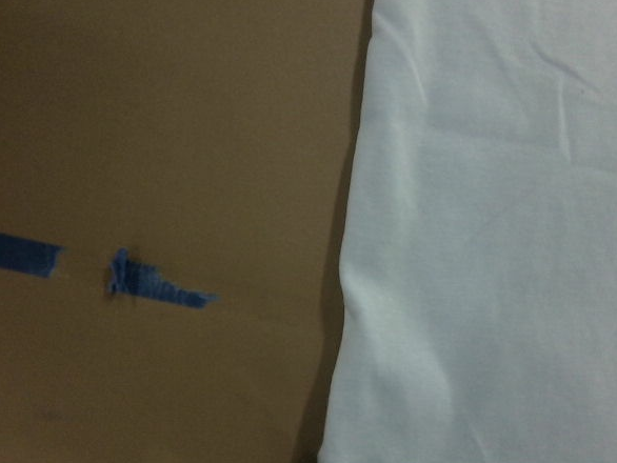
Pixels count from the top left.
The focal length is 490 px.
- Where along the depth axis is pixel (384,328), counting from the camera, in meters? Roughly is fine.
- 0.16m.
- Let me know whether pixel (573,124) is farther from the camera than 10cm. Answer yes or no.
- yes
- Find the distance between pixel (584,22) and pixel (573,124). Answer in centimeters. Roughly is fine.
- Approximately 4cm.
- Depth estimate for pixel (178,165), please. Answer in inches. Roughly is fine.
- I'd say 6in.
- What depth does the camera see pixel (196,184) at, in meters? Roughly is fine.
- The depth is 0.16m.
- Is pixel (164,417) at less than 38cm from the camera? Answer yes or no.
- yes
